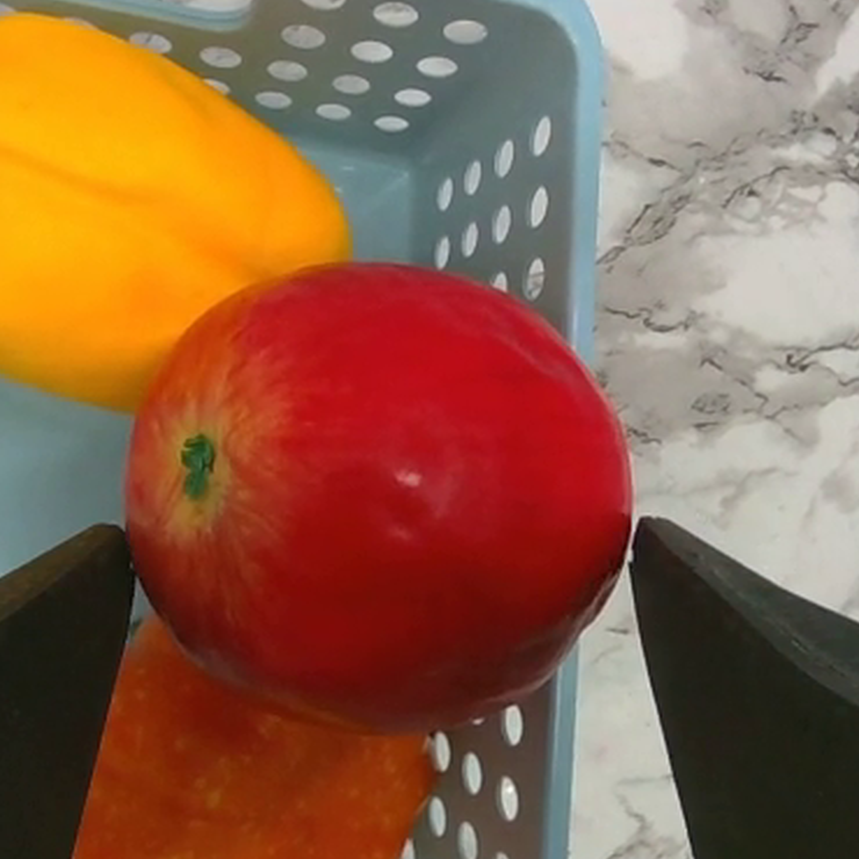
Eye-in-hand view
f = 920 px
[request] What's the camera's distance to the food at (x=379, y=472)?
[a] 11.6 centimeters
[b] 23.1 centimeters
[reply] a
[request] Could you tell me the width of the food at (x=379, y=472)?
[a] 2.2 centimeters
[b] 1.2 centimeters
[c] 7.6 centimeters
[d] 4.1 centimeters
[reply] c
